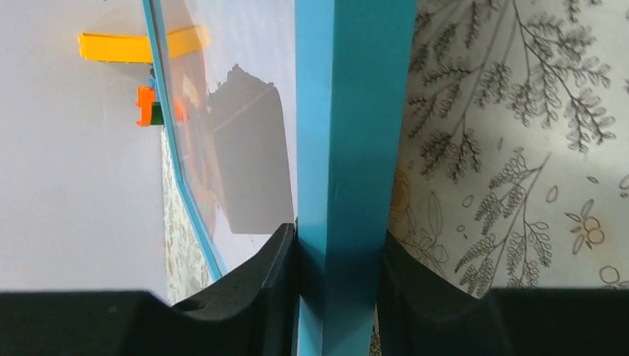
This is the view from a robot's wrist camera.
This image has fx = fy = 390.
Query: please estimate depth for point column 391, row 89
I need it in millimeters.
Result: 91 mm
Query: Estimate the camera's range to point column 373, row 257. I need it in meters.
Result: 0.114 m
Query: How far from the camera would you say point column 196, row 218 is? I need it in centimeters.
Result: 51.6 cm
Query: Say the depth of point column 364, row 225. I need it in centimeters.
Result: 10.7 cm
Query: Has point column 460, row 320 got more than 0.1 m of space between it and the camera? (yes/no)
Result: No
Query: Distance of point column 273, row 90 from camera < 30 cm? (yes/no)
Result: Yes
